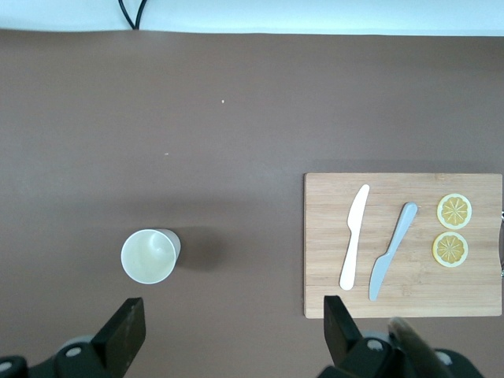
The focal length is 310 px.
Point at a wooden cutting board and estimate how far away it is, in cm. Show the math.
Location: (419, 287)
Edge pixels: (403, 173), (403, 316)
Span in pixels = 316 - 173 = 143 px
Physical span ≈ 23.5 cm
Depth = focal length * physical span / span in pixels = 310 * 23.5 / 143 = 50.9 cm
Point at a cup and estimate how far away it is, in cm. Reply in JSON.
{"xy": [150, 253], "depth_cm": 49.6}
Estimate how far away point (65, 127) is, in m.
0.50
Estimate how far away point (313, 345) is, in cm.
50.8
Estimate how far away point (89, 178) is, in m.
0.50
